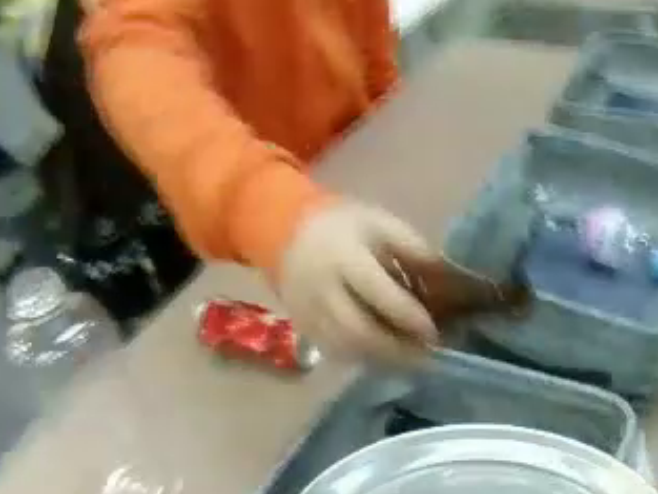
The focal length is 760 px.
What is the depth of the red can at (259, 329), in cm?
70.6
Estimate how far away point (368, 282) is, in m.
0.47
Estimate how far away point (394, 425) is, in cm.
64.5
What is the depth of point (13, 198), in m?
1.85
